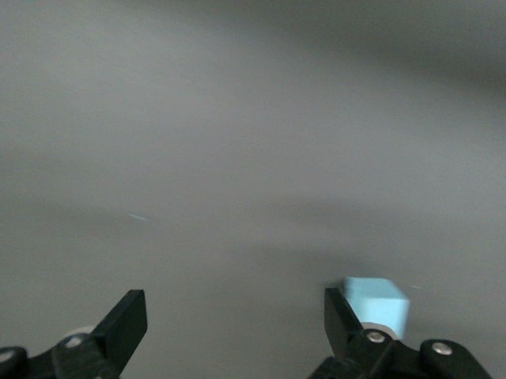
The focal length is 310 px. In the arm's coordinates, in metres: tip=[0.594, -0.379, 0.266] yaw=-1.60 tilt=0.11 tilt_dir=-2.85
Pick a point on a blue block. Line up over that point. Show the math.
Blue block: pixel (376, 300)
Spot straight below the gripper: (241, 201)
Error right in the image: about 0.177 m
Error up in the image: about -0.128 m
Image right, in the arm's axes = (cos(yaw), sin(yaw)) = (cos(-1.60), sin(-1.60)) = (-0.029, -1.000)
Image up, in the arm's axes = (-sin(yaw), cos(yaw)) = (1.000, -0.029)
Move = error right * image right + error up * image up = 0.177 * (-0.029, -1.000) + (-0.128) * (1.000, -0.029) = (-0.133, -0.173) m
Goal = tip + move = (0.594, -0.379) + (-0.133, -0.173) = (0.461, -0.552) m
Distance to move = sqrt((-0.133)^2 + (-0.173)^2) = 0.218 m
Lined up already (within 0.02 m)? 0.218 >= 0.02, so no
